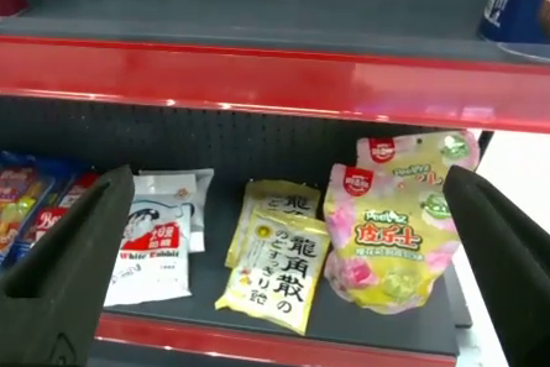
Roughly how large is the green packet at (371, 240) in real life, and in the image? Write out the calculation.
Real size: about 15.6 cm
Edge pixels: (327, 230), (450, 258)
Size in the image = sqrt((450 - 327)^2 + (258 - 230)^2) = 126 px
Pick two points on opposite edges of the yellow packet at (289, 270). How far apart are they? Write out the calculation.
Real size: about 11.5 cm
Edge pixels: (243, 256), (317, 279)
Size in the image = sqrt((317 - 243)^2 + (279 - 256)^2) = 77 px
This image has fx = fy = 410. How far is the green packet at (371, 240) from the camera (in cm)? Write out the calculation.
Distance from the camera = focal length * real size / size in the image = 410 * 15.6 / 126 = 50.8 cm
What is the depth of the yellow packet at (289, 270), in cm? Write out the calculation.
Distance from the camera = focal length * real size / size in the image = 410 * 11.5 / 77 = 61.2 cm
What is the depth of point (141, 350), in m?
0.951
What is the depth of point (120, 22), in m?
0.272
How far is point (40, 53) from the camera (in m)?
0.263
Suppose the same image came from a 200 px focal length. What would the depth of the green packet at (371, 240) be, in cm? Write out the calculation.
Distance from the camera = focal length * real size / size in the image = 200 * 15.6 / 126 = 24.8 cm
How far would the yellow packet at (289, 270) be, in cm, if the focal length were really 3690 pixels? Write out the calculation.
Distance from the camera = focal length * real size / size in the image = 3690 * 11.5 / 77 = 551.1 cm
